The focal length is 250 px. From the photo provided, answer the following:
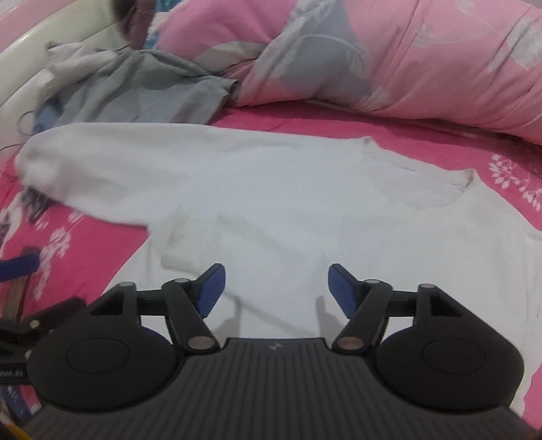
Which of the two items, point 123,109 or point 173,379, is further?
point 123,109

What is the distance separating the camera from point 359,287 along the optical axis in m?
0.099

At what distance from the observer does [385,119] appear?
1.138ft

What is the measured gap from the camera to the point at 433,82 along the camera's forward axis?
0.831 feet

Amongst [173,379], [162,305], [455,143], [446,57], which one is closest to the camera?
[173,379]

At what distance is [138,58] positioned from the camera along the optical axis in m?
0.345

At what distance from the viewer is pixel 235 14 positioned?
286 mm

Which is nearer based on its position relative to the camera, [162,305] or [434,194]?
[162,305]

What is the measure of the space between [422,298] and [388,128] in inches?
12.76

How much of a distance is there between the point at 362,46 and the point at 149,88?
1.196 feet

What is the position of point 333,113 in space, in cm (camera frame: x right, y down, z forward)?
(9.0, -17.4, 36.6)

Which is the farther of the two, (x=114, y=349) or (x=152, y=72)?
(x=152, y=72)

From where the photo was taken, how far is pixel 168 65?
36.4cm

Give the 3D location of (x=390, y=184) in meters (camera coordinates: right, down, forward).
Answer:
(0.131, -0.044, 0.267)

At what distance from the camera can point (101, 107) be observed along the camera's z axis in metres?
0.324

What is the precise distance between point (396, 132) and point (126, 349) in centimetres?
38.3

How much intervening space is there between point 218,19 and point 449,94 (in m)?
0.366

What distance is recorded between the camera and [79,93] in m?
0.313

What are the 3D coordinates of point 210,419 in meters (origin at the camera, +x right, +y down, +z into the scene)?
(-0.012, 0.037, 0.036)

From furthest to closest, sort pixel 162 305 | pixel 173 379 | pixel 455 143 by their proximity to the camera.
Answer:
pixel 455 143, pixel 162 305, pixel 173 379

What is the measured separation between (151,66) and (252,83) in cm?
19.9

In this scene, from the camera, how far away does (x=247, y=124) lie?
1.260 ft

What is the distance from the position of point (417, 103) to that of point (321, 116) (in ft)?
0.493
